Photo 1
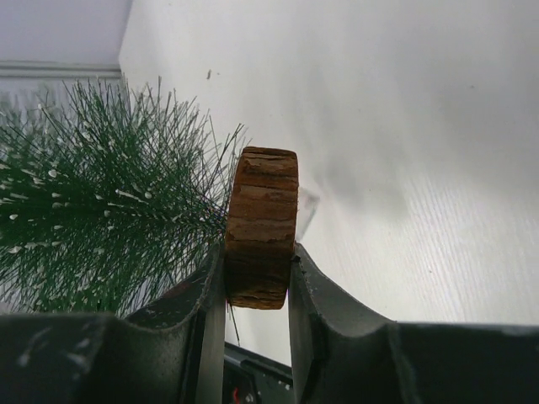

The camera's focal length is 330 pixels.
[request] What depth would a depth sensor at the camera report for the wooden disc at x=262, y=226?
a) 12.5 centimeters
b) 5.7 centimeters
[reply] a
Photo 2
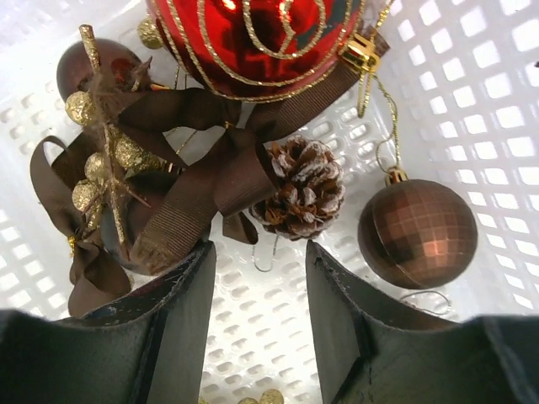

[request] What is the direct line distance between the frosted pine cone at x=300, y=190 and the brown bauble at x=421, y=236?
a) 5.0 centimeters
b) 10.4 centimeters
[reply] a
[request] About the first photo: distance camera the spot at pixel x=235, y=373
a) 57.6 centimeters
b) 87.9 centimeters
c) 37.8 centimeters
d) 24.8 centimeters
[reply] a
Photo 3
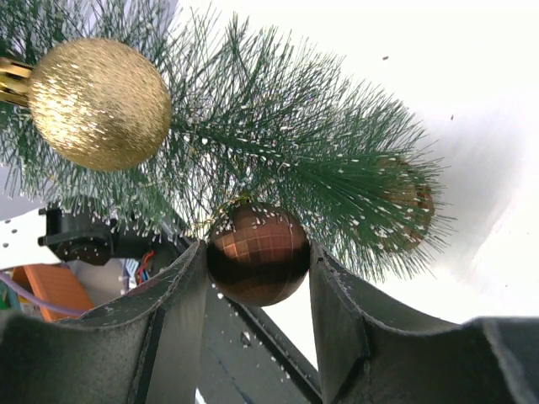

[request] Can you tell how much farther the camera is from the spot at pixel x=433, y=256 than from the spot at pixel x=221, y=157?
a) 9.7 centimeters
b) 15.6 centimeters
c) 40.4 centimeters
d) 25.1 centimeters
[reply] a
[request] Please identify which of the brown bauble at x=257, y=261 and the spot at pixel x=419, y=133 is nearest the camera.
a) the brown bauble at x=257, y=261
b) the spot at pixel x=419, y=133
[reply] a
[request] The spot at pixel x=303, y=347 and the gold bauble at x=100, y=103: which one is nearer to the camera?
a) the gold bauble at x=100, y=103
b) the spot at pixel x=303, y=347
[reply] a
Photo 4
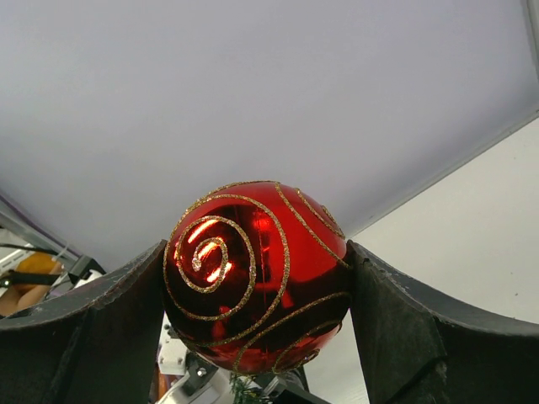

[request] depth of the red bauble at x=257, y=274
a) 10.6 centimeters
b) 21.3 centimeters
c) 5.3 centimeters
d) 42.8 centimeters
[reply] a
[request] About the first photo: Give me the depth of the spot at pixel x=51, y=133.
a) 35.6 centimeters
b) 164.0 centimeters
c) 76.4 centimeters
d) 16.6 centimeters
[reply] d
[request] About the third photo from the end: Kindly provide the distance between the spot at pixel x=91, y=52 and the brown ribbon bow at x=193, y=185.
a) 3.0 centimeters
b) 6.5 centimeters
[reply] b
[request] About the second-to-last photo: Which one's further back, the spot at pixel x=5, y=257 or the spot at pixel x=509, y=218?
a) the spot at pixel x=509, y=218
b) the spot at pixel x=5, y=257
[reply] b
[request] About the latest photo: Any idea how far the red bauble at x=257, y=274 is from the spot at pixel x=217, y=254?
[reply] 1.5 centimeters.
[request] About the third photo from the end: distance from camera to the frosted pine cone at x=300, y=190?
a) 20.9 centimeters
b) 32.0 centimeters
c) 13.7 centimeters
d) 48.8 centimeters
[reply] c
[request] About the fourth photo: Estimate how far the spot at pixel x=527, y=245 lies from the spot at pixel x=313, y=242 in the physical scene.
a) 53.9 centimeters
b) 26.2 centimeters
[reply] a
